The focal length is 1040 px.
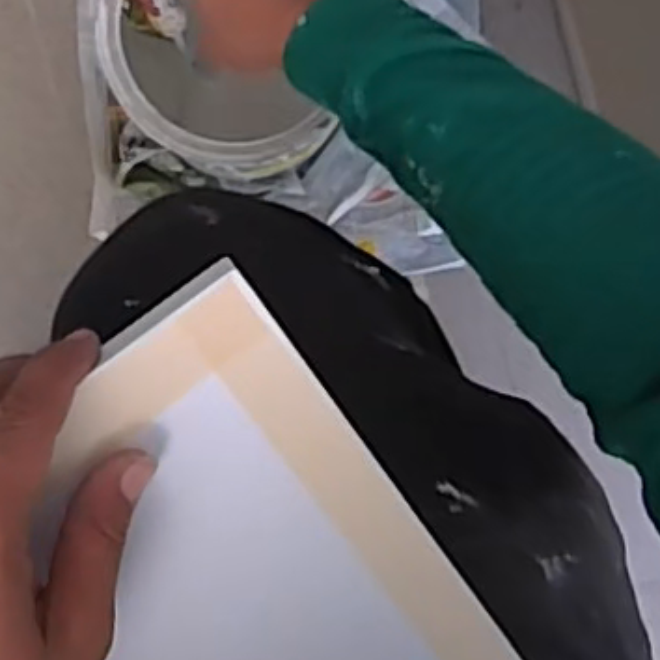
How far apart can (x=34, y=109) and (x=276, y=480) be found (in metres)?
0.531

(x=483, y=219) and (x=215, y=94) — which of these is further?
(x=215, y=94)

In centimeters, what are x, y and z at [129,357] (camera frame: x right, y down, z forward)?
(-6.8, 0.9, 34.6)

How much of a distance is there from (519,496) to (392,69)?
0.193 meters

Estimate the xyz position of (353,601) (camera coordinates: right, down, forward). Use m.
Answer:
(0.008, 0.102, 0.396)

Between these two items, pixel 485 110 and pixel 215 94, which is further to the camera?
pixel 215 94

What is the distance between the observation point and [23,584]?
0.305 metres

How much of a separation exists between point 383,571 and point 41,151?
0.534m

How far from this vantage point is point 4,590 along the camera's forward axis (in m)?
0.299

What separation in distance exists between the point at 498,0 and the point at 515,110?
0.399 metres

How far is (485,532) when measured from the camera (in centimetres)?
41.7

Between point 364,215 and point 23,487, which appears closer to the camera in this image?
point 23,487

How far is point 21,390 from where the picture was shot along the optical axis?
1.075 feet

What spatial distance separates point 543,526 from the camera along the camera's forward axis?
434 millimetres

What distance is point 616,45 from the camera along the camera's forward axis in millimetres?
832

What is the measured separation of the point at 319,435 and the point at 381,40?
0.642 feet

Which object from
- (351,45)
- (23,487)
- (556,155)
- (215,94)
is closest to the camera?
(23,487)

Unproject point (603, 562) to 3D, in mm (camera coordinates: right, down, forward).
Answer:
(117, 100, 462)

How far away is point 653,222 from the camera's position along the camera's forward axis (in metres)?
0.399

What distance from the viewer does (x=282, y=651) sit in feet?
1.306

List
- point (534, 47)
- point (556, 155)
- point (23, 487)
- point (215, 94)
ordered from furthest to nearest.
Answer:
point (534, 47) → point (215, 94) → point (556, 155) → point (23, 487)

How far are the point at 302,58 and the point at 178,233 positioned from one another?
120 millimetres

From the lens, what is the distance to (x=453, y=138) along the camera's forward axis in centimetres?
45.3
